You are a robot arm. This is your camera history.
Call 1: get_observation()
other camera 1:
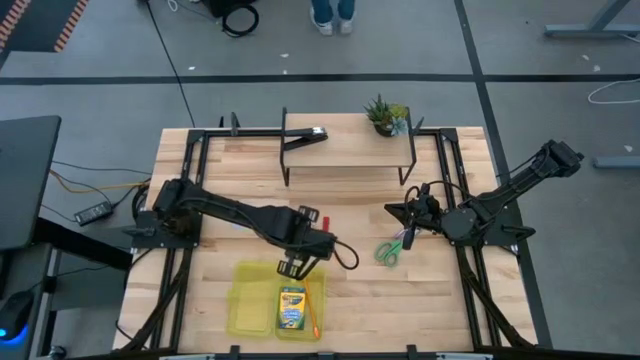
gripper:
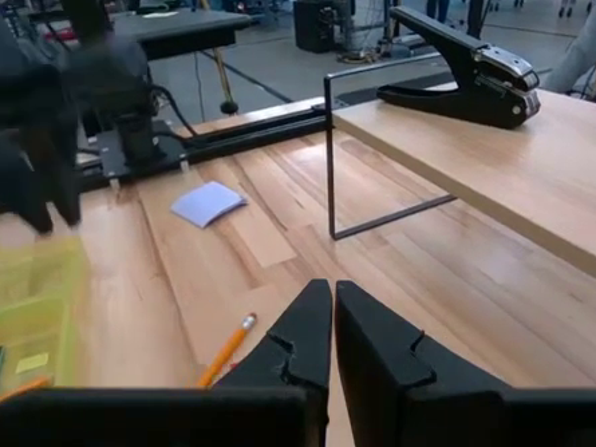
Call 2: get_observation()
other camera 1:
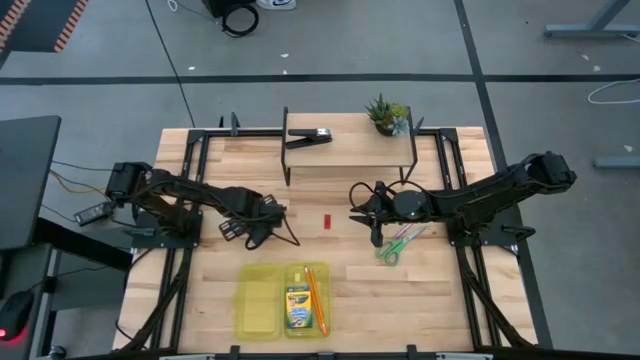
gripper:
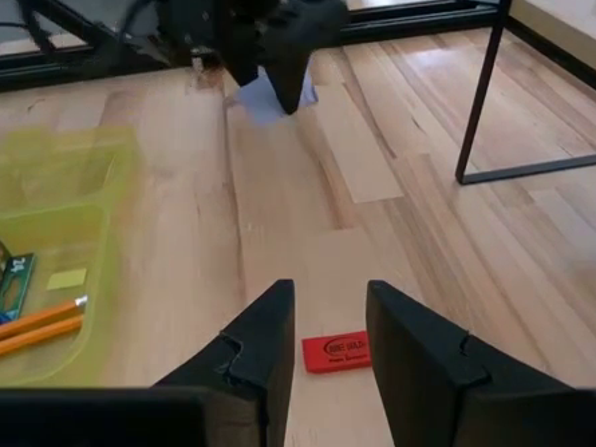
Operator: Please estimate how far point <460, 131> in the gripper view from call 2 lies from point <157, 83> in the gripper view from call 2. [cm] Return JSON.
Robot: {"value_cm": 35.5}
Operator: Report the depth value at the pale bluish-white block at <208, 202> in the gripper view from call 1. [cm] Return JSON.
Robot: {"value_cm": 58.0}
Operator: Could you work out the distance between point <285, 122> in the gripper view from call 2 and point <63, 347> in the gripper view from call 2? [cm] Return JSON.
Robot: {"value_cm": 28.8}
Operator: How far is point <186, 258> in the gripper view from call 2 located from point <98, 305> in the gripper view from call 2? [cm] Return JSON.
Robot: {"value_cm": 7.2}
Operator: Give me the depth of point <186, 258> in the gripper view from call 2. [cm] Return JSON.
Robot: {"value_cm": 32.0}
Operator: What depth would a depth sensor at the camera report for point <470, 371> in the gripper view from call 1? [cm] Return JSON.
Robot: {"value_cm": 6.3}
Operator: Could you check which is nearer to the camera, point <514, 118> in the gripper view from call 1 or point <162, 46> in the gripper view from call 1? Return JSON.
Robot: {"value": "point <514, 118> in the gripper view from call 1"}
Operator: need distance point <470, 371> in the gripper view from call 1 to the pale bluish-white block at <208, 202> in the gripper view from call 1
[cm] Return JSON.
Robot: {"value_cm": 53.9}
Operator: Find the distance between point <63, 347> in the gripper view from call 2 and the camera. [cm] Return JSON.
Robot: {"value_cm": 27.0}
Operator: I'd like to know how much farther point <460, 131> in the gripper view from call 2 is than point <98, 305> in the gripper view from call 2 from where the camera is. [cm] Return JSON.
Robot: {"value_cm": 15.3}
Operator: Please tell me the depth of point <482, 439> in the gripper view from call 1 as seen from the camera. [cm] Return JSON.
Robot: {"value_cm": 4.5}
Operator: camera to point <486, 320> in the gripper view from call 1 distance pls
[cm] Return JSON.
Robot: {"value_cm": 37.1}
